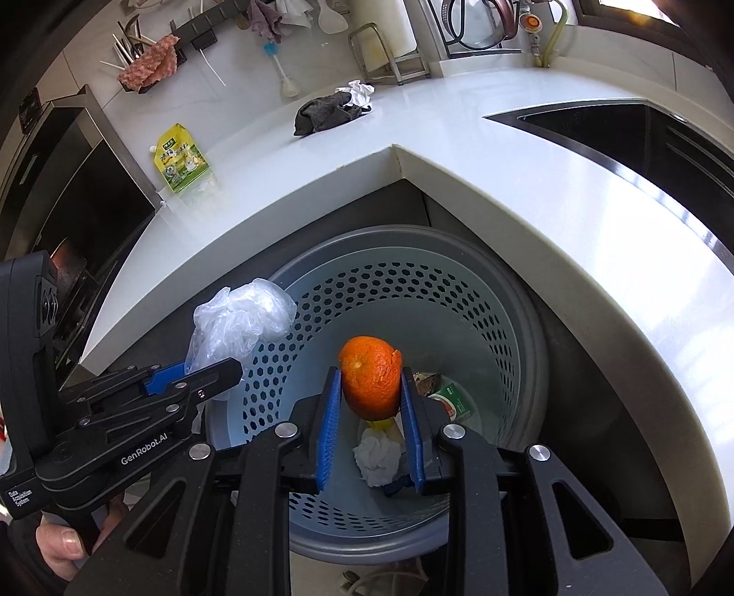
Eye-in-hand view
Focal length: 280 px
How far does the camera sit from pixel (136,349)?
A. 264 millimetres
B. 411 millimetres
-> A. 264 millimetres
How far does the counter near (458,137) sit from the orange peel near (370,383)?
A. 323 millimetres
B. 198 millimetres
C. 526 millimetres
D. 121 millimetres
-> B. 198 millimetres
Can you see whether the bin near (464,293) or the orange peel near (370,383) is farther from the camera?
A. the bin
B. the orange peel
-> A. the bin
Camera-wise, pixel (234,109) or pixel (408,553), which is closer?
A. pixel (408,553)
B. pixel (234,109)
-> A. pixel (408,553)
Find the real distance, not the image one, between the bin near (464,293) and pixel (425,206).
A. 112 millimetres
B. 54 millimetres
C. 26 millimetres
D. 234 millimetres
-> A. 112 millimetres
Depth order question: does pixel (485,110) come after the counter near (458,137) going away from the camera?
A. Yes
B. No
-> A. Yes
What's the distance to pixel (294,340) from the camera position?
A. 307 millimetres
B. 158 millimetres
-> A. 307 millimetres
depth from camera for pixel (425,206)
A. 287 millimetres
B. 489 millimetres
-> A. 287 millimetres
